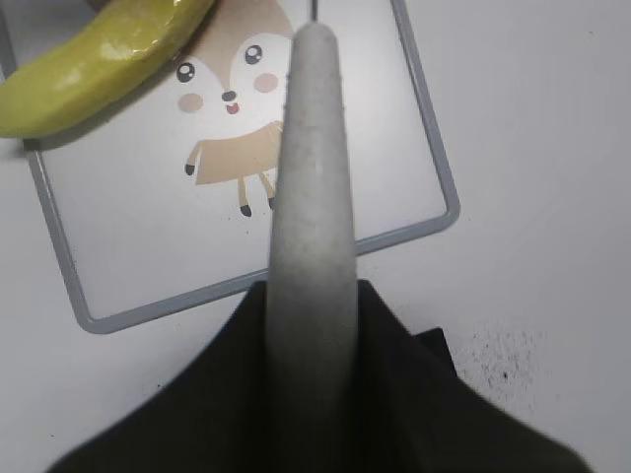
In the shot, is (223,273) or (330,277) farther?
(223,273)

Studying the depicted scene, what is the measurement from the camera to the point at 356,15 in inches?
10.54

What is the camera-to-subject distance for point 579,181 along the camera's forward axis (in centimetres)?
27.6

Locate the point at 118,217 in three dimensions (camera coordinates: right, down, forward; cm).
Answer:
(-10.9, -0.1, 26.6)

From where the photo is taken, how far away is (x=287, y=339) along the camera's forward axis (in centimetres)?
8.9

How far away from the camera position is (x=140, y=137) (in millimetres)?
265

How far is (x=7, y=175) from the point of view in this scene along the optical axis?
26.9 centimetres

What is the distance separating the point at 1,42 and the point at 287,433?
279 millimetres

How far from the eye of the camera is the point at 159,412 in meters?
0.07

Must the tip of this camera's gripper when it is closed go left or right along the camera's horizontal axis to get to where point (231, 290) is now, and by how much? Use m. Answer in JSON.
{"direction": "left", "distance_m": 0.047}

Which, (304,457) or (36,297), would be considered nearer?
(304,457)

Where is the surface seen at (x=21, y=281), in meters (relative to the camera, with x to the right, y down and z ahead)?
(-0.164, 0.035, 0.270)

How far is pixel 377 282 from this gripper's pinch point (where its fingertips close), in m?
0.16

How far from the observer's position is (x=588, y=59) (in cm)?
27.4

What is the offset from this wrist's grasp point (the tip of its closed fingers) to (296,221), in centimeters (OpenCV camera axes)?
(-0.3, -2.5, -2.6)

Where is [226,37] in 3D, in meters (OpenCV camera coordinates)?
(-0.050, -0.099, 0.266)

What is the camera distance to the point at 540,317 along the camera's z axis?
27.9 cm

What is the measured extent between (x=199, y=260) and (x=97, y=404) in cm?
10.0

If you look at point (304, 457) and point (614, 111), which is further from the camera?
point (614, 111)

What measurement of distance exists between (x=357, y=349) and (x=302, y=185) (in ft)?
0.11

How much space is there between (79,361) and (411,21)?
0.27m

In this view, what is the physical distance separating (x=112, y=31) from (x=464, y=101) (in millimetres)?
186

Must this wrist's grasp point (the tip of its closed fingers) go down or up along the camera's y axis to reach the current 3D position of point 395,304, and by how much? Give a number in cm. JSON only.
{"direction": "down", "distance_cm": 2.4}

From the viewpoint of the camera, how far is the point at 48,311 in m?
0.27

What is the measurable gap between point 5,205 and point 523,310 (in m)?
0.30
